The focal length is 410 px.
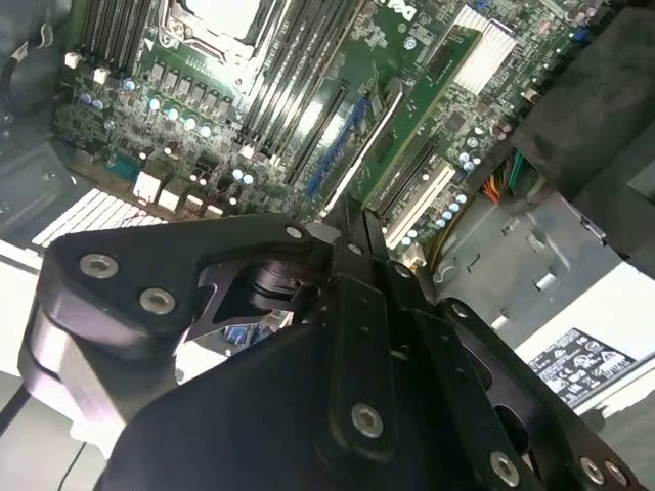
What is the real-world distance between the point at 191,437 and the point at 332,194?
21.9 centimetres

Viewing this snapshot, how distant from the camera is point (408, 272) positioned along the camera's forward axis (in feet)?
0.435

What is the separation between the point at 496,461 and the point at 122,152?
34.8cm

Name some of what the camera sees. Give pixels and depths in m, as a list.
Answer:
- CPU socket (220,15): 0.266 m

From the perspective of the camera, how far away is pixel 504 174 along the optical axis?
297 millimetres

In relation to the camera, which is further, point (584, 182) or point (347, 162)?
point (347, 162)

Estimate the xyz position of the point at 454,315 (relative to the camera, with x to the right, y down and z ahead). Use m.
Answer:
(0.038, 0.022, 0.119)

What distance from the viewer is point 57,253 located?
0.071m

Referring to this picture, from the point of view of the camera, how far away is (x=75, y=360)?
70mm

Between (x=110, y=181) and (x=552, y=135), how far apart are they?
0.318 meters

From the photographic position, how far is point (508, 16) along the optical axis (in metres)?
0.265

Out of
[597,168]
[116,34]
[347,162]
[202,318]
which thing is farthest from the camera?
[116,34]

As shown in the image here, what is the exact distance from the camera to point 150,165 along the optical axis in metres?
0.321

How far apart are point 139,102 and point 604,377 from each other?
14.45 inches

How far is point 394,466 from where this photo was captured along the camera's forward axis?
0.065 m

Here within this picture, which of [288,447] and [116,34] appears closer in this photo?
[288,447]

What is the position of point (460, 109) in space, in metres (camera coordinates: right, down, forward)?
(0.099, -0.098, 0.300)

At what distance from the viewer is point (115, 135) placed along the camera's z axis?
0.324 meters
